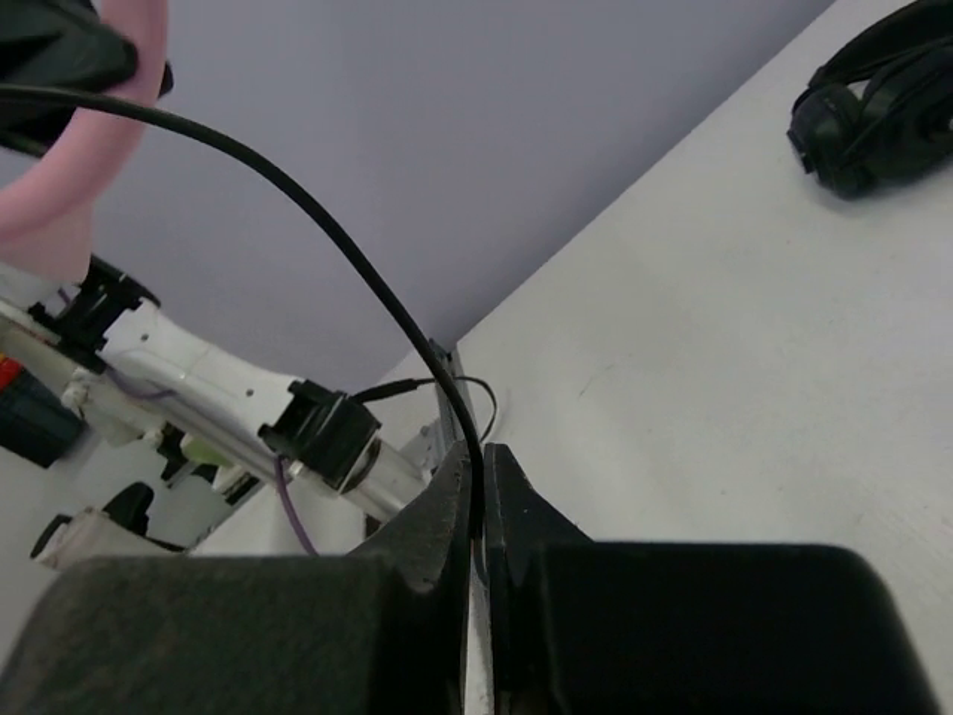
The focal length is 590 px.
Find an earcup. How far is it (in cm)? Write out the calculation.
Pixel: (825, 118)
Opposite edges: (819, 88), (835, 192)
Size in pixels = sqrt((835 - 819)**2 + (192 - 88)**2) = 105 px
Real size ~ 8.1 cm
Distance from the camera = focal length * real size / size in pixels = 590 * 8.1 / 105 = 45.5 cm
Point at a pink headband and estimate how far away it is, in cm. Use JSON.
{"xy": [70, 160], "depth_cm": 24.5}
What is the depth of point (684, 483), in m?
0.39
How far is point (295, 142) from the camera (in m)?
0.68
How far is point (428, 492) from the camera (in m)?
0.11
